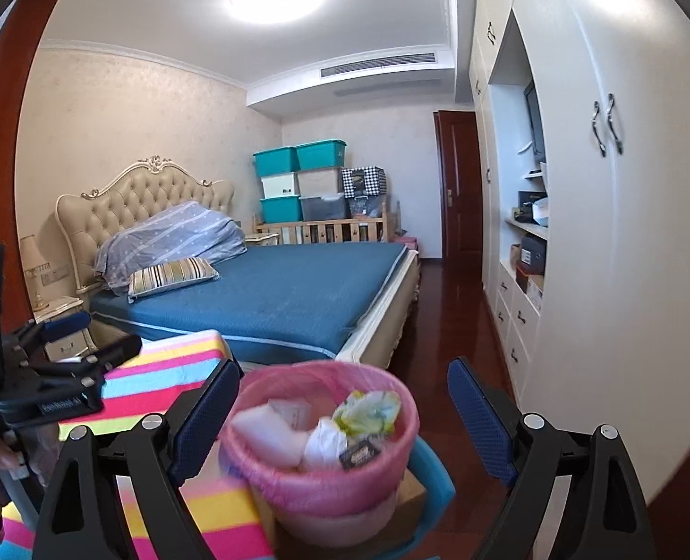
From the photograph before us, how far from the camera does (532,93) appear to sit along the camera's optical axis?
3.973 ft

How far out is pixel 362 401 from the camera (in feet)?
1.16

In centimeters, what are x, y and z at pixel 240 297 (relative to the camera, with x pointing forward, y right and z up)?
(122.4, -46.1, -7.8)

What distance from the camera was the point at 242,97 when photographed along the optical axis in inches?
127.35

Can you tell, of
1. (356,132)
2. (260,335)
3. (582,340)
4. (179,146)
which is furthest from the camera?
(356,132)

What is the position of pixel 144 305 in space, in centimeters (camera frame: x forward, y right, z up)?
(124.7, -104.0, -12.4)

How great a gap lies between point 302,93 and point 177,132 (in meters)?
1.75

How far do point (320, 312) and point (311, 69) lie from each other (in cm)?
337.0

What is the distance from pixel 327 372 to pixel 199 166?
305.5cm

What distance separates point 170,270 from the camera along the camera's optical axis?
4.689ft

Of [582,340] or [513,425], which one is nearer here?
[513,425]

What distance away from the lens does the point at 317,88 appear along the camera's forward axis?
3.11 meters

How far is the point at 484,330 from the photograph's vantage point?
2.02 metres

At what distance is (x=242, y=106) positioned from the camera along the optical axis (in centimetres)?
324.6

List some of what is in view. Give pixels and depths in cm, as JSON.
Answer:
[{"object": "brown box", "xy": [413, 492], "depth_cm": 37.6}, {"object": "pink bin", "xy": [323, 440], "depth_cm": 30.2}, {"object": "white foam block", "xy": [267, 433], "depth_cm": 28.5}, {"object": "small dark packet", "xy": [359, 455], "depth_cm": 25.6}]

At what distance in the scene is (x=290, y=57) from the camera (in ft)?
8.73

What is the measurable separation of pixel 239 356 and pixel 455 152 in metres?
3.50

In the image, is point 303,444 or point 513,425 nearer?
point 513,425
